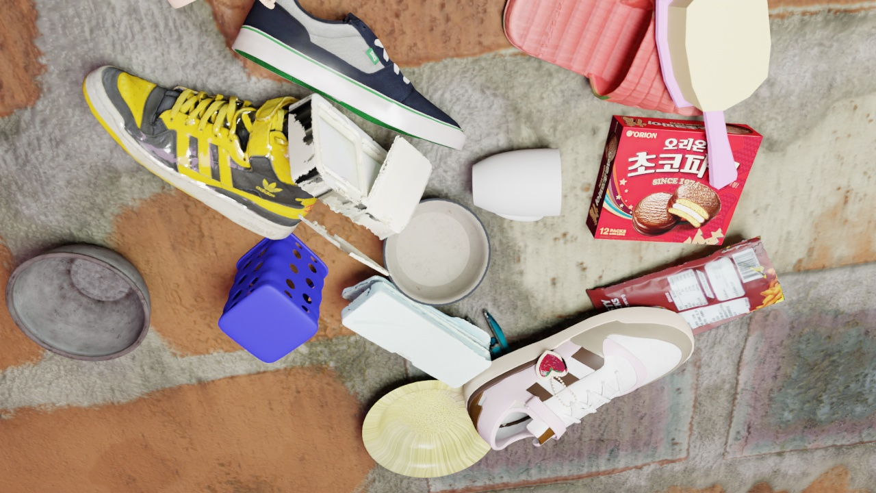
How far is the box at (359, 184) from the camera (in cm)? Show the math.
Endpoints: (287, 111), (427, 182)
Real span ≈ 14.5 cm
Span in the image = √((427 − 287)² + (182 − 111)²) = 157 px
Focal length ≈ 630 px
Distance = focal length × real span / span in the image = 630 × 14.5 / 157 = 58.2 cm
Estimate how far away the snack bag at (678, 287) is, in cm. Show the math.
Endpoints: (598, 310), (768, 256)
Real span ≈ 22.0 cm
Span in the image = √((768 − 598)² + (310 − 256)²) = 178 px
Distance = focal length × real span / span in the image = 630 × 22.0 / 178 = 77.9 cm
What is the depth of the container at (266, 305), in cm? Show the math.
Endpoints: (294, 235), (256, 357)
Real span ≈ 14.2 cm
Span in the image = √((294 − 256)² + (357 − 235)²) = 128 px
Distance = focal length × real span / span in the image = 630 × 14.2 / 128 = 69.9 cm
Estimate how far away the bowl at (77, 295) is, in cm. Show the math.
Endpoints: (6, 302), (150, 302)
Real span ≈ 16.1 cm
Span in the image = 150 − 6 = 144 px
Distance = focal length × real span / span in the image = 630 × 16.1 / 144 = 70.4 cm
